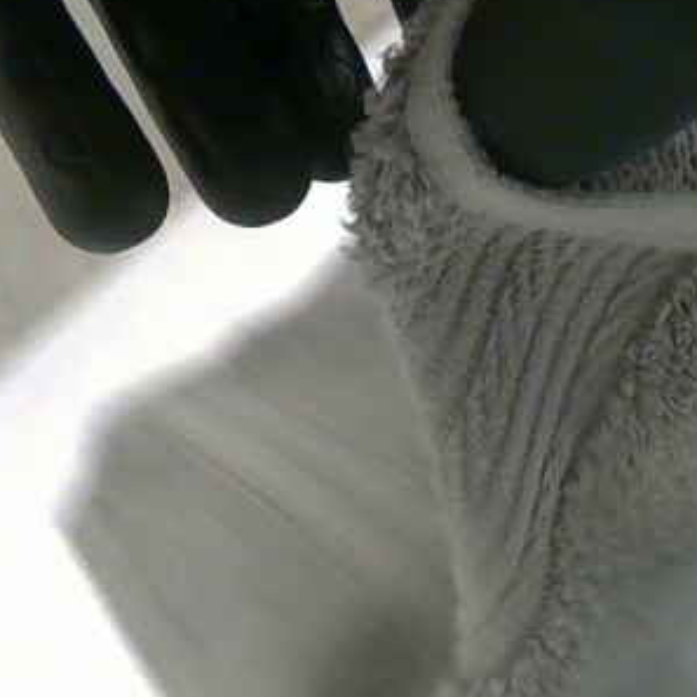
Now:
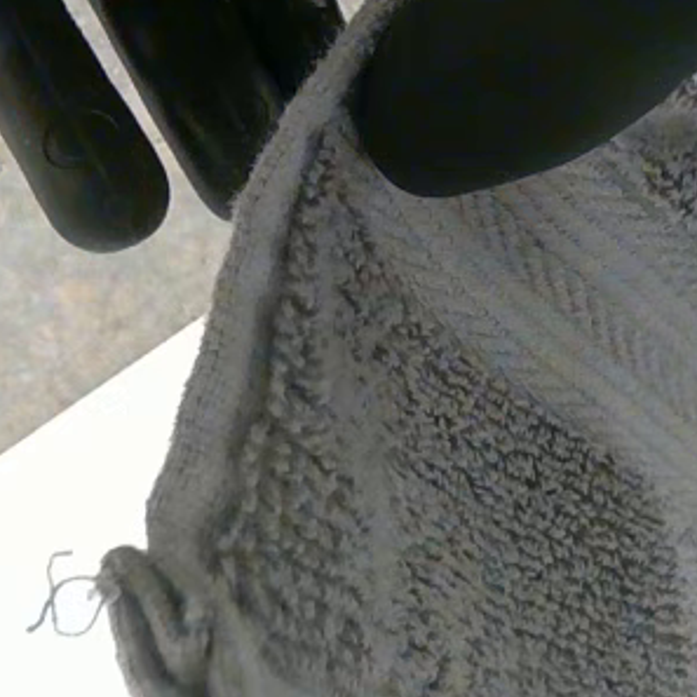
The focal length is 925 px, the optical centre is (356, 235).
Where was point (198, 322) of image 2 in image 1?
[34, 324]
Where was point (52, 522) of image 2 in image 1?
out of view
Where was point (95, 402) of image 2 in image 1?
out of view
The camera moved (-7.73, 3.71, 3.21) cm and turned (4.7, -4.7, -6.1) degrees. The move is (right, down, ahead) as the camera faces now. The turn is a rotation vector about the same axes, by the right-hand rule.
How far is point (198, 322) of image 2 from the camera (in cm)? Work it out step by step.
Same point in image 1: (34, 324)
Lens distortion: small
Without the rotation = (34, 324) rotated by (-4.7, 4.7, 6.1) degrees = (103, 368)
Shift in x = 103 − 198 = -95 px
Pixels from centre = 103 − 356 = -253 px
Depth = (focal length × move right − pixels from centre × move ahead) / shift = (925 × (-7.73) − (-253) × 3.21) / (-95) = (-7150.25 − (-812.13)) / (-95) = -6338.12 / (-95) = 66.7 cm
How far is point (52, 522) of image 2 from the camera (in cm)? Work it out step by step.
Same point in image 1: out of view, so can't triangulate
Depth ≈ 48.5 cm
